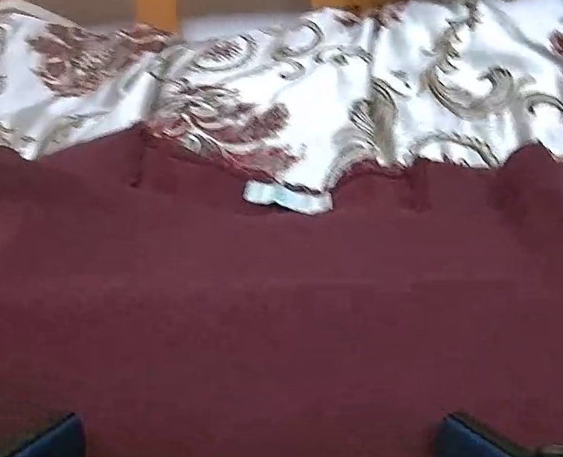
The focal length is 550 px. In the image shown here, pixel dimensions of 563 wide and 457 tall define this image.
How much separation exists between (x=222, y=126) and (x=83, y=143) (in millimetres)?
99

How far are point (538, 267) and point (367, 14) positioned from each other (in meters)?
0.354

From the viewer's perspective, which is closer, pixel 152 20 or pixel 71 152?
pixel 71 152

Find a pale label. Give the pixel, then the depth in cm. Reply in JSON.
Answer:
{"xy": [286, 197], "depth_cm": 33.4}

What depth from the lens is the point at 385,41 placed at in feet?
1.473

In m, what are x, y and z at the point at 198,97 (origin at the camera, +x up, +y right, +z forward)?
(0.101, -0.063, 0.414)

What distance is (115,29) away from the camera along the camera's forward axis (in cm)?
57.2

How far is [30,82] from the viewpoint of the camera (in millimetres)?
507

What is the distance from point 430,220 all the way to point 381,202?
33mm

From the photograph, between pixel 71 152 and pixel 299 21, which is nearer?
pixel 71 152

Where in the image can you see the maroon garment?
(226, 318)

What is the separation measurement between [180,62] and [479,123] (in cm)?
29.2

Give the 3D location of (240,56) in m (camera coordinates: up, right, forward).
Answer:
(0.163, -0.038, 0.502)

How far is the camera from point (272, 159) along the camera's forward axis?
1.158 ft

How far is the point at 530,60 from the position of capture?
363 mm

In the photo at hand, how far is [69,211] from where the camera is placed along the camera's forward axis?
0.300 m

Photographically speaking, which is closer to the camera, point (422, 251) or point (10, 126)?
point (422, 251)

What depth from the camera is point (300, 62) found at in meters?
0.464

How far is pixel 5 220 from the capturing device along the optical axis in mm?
287
